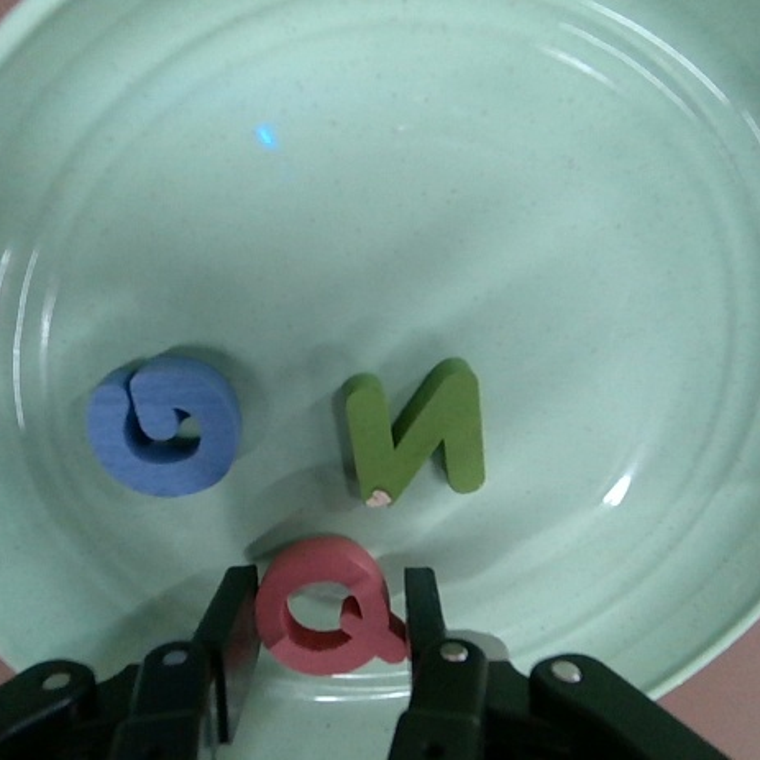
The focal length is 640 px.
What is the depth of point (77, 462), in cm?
13.9
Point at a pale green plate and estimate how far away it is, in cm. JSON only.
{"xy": [499, 168], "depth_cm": 12.6}
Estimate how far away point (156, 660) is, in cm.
11.5
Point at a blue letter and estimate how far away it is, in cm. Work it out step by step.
Location: (166, 424)
Edges: (93, 453), (236, 404)
Size in pixels = sqrt((236 - 93)**2 + (453 - 404)**2) = 151 px
Physical size ~ 3.2 cm
Distance from the camera = focal length * physical size / size in pixels = 640 * 3.2 / 151 = 13.6 cm
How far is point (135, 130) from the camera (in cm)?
11.4
